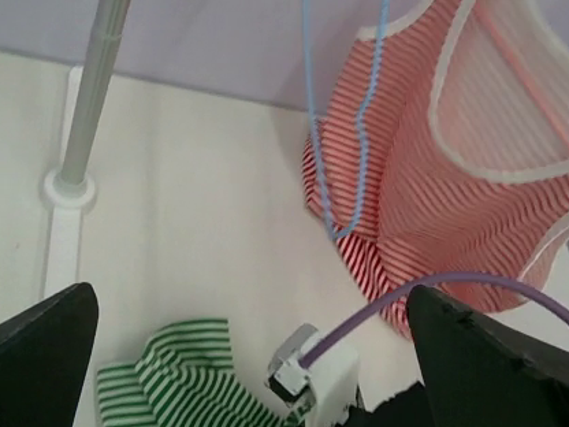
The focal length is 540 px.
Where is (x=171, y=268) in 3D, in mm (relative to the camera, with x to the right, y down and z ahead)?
(-131, 64, 610)

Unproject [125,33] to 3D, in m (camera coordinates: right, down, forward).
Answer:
(-0.203, -0.228, 0.675)

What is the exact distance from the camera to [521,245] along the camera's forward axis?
1.777ft

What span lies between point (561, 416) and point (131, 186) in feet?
2.020

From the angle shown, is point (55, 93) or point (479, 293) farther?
point (55, 93)

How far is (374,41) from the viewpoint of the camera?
614 millimetres

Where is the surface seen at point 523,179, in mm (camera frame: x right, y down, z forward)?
(227, -32, 517)

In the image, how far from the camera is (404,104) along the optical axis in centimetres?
62.6

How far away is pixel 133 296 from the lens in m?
0.575

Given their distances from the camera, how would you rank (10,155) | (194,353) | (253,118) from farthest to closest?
(253,118) → (10,155) → (194,353)

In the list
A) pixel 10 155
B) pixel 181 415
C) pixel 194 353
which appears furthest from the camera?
pixel 10 155

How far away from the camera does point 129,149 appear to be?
67.2 centimetres

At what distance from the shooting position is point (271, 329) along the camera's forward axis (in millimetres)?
622

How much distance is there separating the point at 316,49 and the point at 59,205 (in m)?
0.395

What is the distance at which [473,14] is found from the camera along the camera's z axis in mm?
533

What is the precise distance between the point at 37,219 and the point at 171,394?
246mm

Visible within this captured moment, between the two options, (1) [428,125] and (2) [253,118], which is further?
(2) [253,118]

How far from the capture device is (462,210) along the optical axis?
0.577 m

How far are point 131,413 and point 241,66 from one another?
0.478m

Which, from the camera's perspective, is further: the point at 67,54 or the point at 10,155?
the point at 67,54

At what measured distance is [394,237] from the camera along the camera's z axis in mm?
673

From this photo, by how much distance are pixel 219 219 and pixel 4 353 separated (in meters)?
0.580

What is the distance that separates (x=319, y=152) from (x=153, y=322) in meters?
0.304
